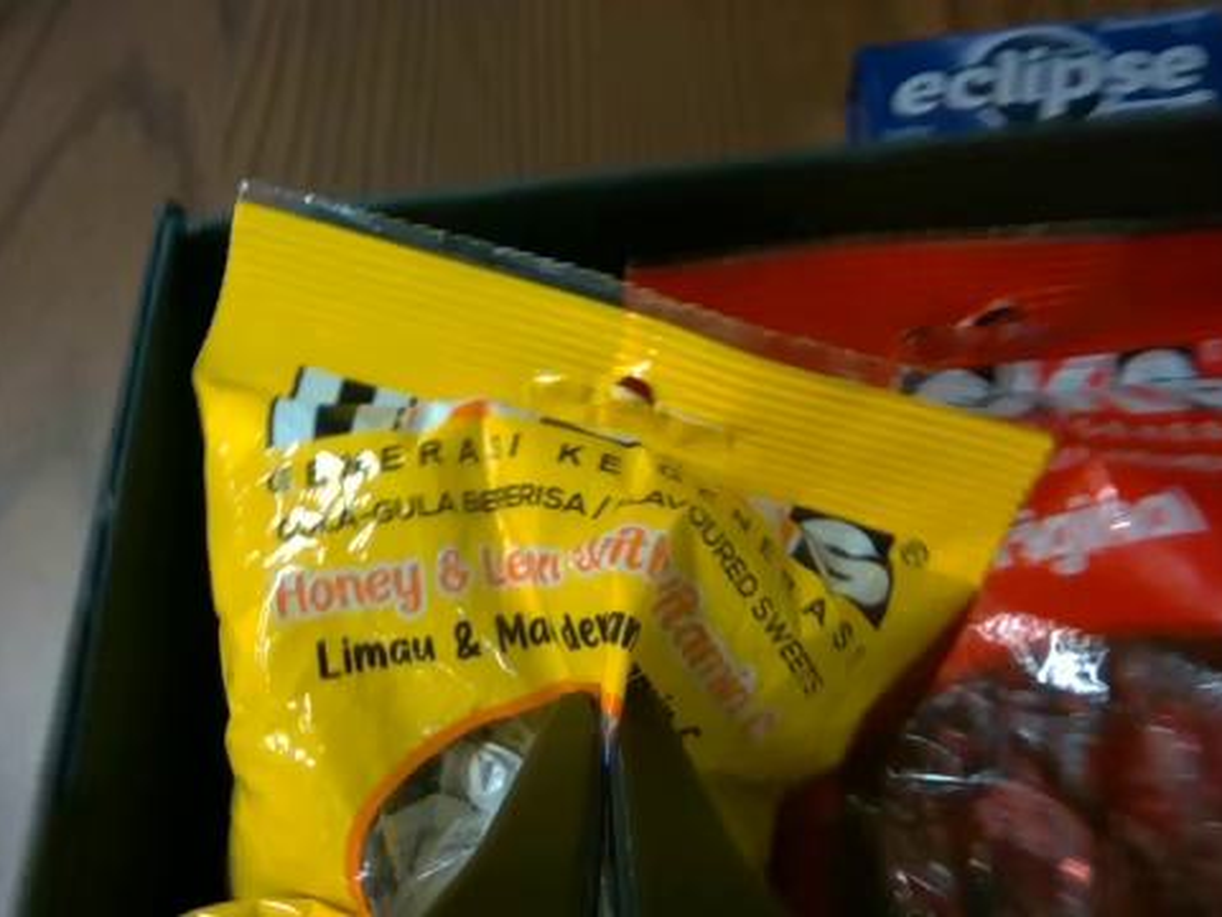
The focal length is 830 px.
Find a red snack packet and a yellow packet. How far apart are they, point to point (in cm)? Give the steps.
Red snack packet: at (1151, 760), depth ≈ 9.6 cm
Yellow packet: at (546, 497), depth ≈ 9.9 cm
Difference across the image ≈ 7.8 cm
Depth difference = 9.9 − 9.6 = 0.3 cm
Total distance = √(difference across the image² + depth difference²) = √(7.8² + 0.3²) = 7.8 cm
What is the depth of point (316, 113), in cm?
23.0
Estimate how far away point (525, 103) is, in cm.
22.1
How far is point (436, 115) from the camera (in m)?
0.224
